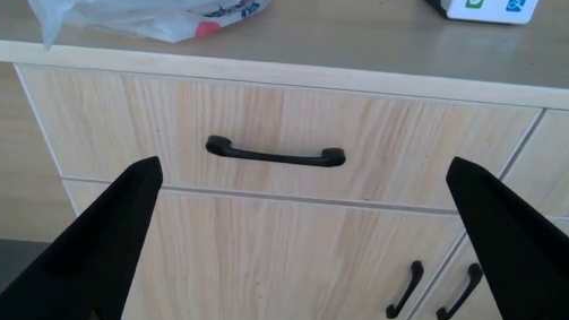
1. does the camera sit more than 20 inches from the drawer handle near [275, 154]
No.
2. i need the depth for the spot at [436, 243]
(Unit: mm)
415
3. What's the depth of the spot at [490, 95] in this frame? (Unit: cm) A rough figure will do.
30
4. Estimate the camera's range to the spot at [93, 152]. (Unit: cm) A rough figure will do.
36
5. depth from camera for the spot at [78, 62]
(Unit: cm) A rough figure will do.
30
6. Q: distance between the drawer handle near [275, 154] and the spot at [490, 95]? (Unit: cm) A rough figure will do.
18
